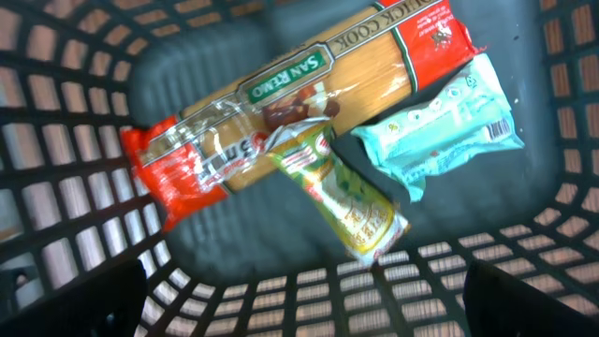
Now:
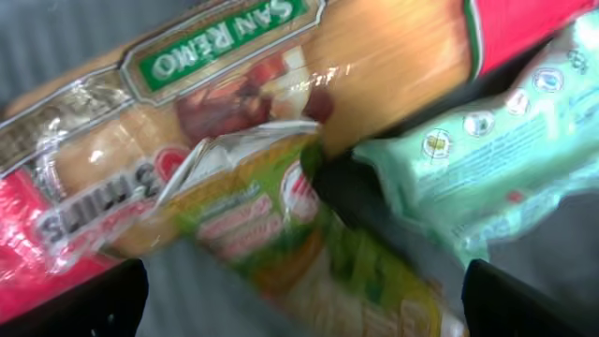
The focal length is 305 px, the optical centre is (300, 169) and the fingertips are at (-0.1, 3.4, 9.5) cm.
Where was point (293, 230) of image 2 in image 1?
[320, 160]
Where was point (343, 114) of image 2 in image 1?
[344, 113]
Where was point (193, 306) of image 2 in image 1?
[262, 218]
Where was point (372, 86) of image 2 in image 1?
[359, 98]
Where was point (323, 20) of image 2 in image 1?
[333, 67]
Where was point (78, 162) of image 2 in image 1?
[214, 139]
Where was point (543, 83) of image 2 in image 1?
[450, 94]
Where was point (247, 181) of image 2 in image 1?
[301, 141]
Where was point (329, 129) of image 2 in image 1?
[337, 121]
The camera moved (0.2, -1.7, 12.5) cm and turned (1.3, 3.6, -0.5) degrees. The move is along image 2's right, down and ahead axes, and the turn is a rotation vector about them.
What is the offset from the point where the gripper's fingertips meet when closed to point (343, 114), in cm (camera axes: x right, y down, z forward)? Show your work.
In image 1: (344, 113)
Lens distortion: small, but there's too little parallax to triangulate reliably
Depth by eye ≈ 12.8 cm
Right of the camera = (x - centre x) · depth / focal length = (343 - 300) · 12.8 / 305 = 1.8 cm
Down from the camera = (y - centre y) · depth / focal length = (114 - 169) · 12.8 / 305 = -2.3 cm
From the fingertips = (right, down, depth) - fingertips = (1.8, -2.3, 12.8) - (-0.1, 3.4, 9.5) = (1.9, -5.7, 3.3) cm
If I closed now, would that point be between the fingertips? no
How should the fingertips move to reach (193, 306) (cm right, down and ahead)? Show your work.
In image 1: (262, 218)
Lens distortion: small
With the camera's turn undone = (262, 218) rotated by (-1.3, -3.6, 0.5) degrees = (242, 225)
Disparity in y = 225 - 306 = -81 px
Pixels from centre = 225 - 169 = 56 px
Depth = (focal length · move down - pixels from centre · move ahead) / disparity = (305 · (-1.7) - 56 · 12.5) / (-81) = (-518.5 - 700) / (-81) = -1218.5 / (-81) = 15.0 cm
Right of the camera ≈ -5.4 cm
Down from the camera ≈ 6.9 cm
From the fingertips = (right, down, depth) - fingertips = (-5.4, 6.9, 15.0) - (-0.1, 3.4, 9.5) = (-5.3, 3.5, 5.5) cm
If I closed now, would that point be between the fingertips? no
